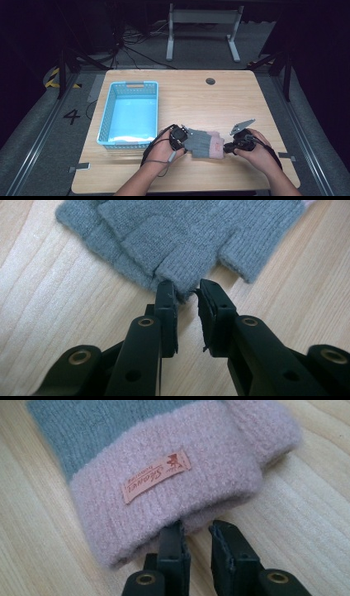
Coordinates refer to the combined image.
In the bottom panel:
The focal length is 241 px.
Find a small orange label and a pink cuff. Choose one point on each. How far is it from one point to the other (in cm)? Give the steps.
Small orange label: pixel (154, 476), depth ≈ 10.8 cm
Pink cuff: pixel (163, 502), depth ≈ 10.6 cm
Offset across the image ≈ 1.2 cm
Depth offset = 10.8 − 10.6 = 0.2 cm
Total distance = √(offset across the image² + depth offset²) = √(1.2² + 0.2²) = 1.2 cm
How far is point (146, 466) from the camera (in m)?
0.111
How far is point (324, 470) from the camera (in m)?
0.127
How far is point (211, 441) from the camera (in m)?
0.108
